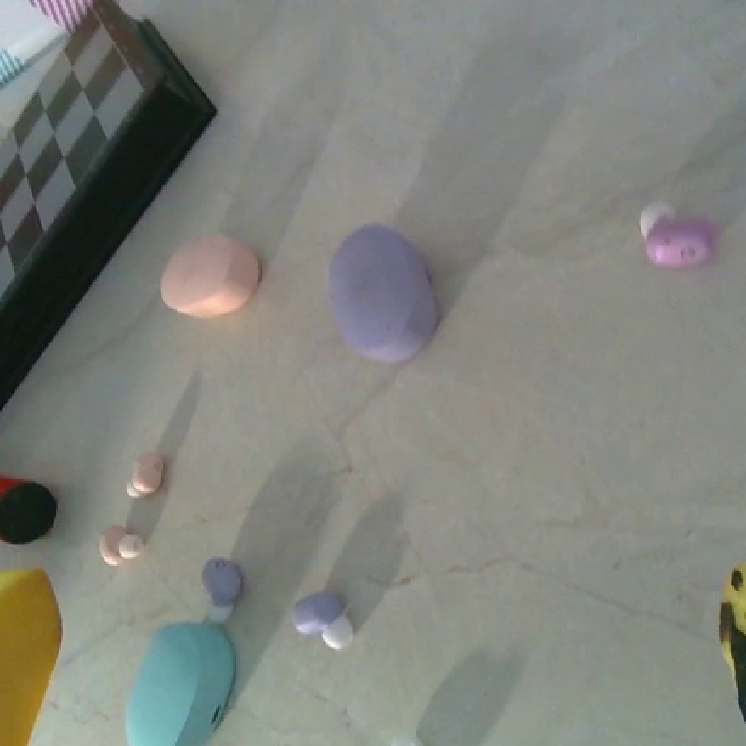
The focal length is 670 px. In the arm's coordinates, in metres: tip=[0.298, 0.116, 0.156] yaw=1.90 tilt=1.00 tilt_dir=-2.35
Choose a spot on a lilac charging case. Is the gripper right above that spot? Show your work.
Lilac charging case: pixel (381, 291)
Spot straight below the gripper: (662, 610)
Gap right in the image ≈ -0.083 m
Gap up in the image ≈ 0.123 m
Image right, in the arm's axes = (cos(yaw), sin(yaw)) = (cos(1.90), sin(1.90)) = (-0.323, 0.946)
Image up, in the arm's axes = (-sin(yaw), cos(yaw)) = (-0.946, -0.323)
Move = gap right * image right + gap up * image up = -0.083 * (-0.323, 0.946) + 0.123 * (-0.946, -0.323) = (-0.090, -0.118) m
Target = tip + move = (0.298, 0.116) + (-0.090, -0.118) = (0.208, -0.002) m
Length of the move = sqrt((-0.090)^2 + (-0.118)^2) = 0.148 m
Lined up (within 0.02 m)? 0.148 >= 0.02, so no
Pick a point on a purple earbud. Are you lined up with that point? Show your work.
Purple earbud: pixel (677, 243)
Spot straight below the gripper: (662, 610)
Gap right in the image ≈ 0.027 m
Gap up in the image ≈ 0.111 m
Image right, in the arm's axes = (cos(yaw), sin(yaw)) = (cos(1.90), sin(1.90)) = (-0.323, 0.946)
Image up, in the arm's axes = (-sin(yaw), cos(yaw)) = (-0.946, -0.323)
Move = gap right * image right + gap up * image up = 0.027 * (-0.323, 0.946) + 0.111 * (-0.946, -0.323) = (-0.114, -0.010) m
Target = tip + move = (0.298, 0.116) + (-0.114, -0.010) = (0.184, 0.106) m
Length of the move = sqrt((-0.114)^2 + (-0.010)^2) = 0.114 m
Lined up (within 0.02 m)? 0.114 >= 0.02, so no
